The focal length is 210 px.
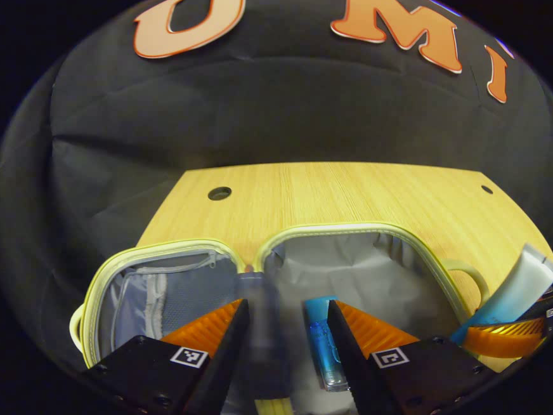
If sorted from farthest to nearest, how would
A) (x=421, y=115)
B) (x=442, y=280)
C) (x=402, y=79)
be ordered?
(x=421, y=115) > (x=402, y=79) > (x=442, y=280)

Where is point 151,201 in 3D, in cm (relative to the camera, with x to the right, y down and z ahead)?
(-42.7, -2.8, 59.8)

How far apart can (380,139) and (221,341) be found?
601mm

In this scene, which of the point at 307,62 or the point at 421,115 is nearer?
the point at 307,62

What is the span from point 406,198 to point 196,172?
0.597m

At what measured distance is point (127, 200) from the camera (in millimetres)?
558

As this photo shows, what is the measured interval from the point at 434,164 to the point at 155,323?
0.861 m

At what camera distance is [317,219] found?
1.298 ft

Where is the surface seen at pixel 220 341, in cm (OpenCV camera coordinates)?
(-3.1, 7.8, 8.1)

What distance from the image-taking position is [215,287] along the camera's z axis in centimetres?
22.8

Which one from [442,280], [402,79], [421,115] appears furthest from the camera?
[421,115]

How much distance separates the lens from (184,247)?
0.259 m

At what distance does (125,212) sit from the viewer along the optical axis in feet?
1.854

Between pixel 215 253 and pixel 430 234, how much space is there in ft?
1.349

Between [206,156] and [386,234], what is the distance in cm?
49.7

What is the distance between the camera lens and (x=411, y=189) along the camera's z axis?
0.463m

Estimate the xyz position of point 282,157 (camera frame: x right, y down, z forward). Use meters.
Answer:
(0.016, -0.160, 0.557)

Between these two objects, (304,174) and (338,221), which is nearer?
(338,221)

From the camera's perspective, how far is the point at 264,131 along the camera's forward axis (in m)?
0.485

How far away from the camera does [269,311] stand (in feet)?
0.586

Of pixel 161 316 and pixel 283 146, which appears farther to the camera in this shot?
pixel 283 146

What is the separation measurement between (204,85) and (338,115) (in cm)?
33.6
